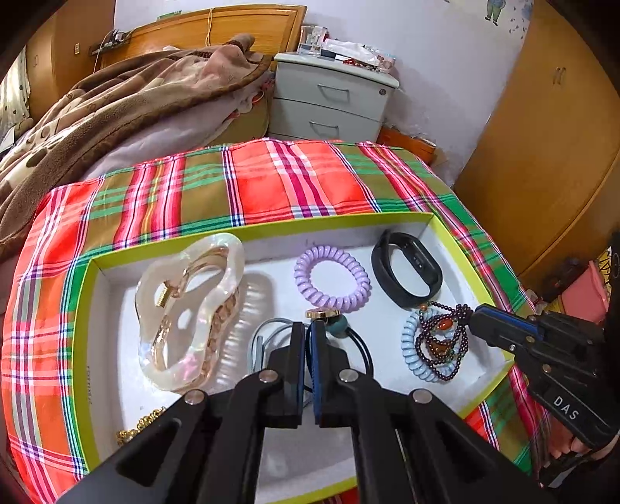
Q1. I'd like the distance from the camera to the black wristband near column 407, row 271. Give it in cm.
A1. 18.6 centimetres.

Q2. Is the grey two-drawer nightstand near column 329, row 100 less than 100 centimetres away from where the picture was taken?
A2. Yes.

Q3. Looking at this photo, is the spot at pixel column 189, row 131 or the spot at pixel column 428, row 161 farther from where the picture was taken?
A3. The spot at pixel column 428, row 161.

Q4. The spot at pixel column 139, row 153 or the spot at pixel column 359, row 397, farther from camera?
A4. The spot at pixel column 139, row 153.

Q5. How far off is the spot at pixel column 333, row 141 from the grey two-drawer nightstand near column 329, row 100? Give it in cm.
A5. 50.6 centimetres.

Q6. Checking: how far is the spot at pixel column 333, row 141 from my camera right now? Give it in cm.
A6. 29.2 centimetres.

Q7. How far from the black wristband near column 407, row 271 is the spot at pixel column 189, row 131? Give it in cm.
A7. 48.0 centimetres.

